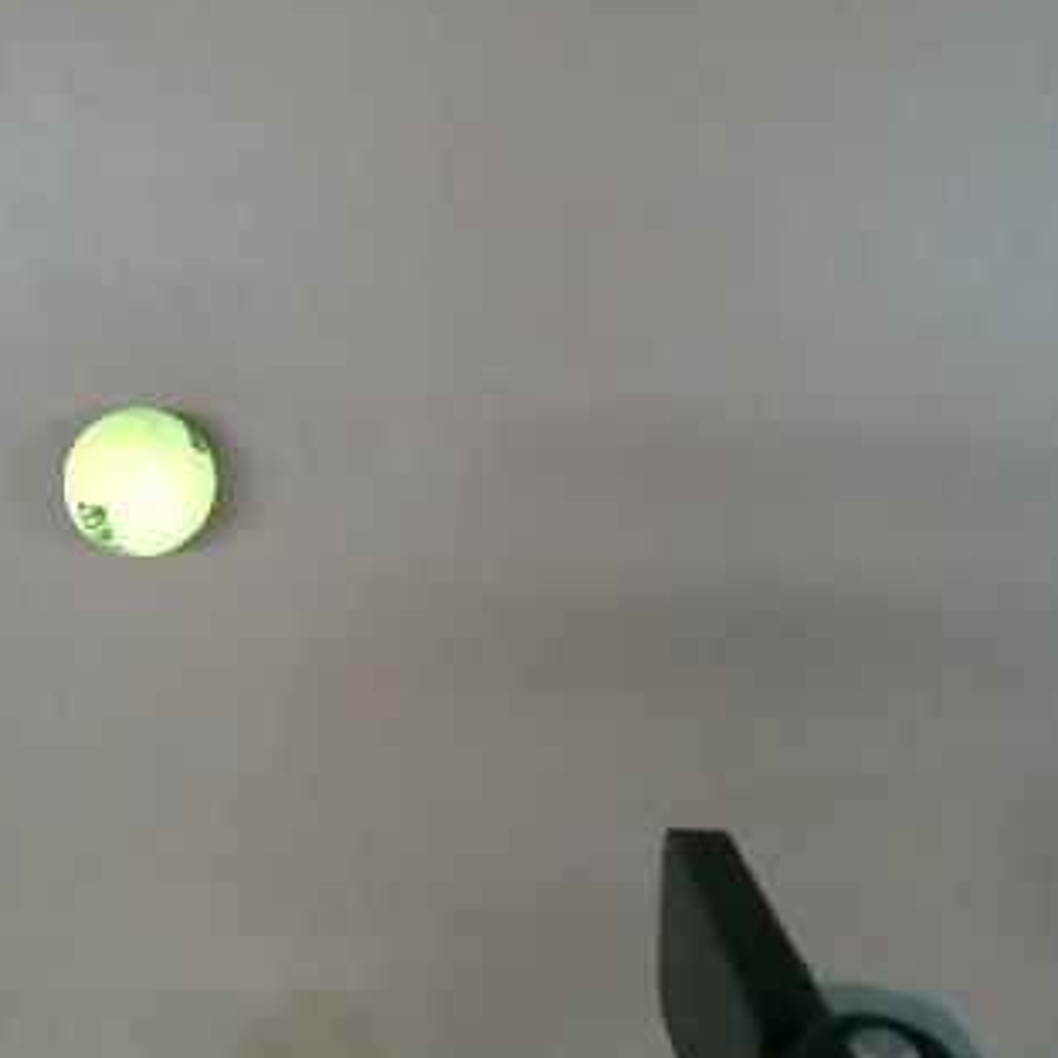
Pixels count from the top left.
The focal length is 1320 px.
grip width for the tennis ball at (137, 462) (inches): 2.7
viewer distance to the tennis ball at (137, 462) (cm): 58.8
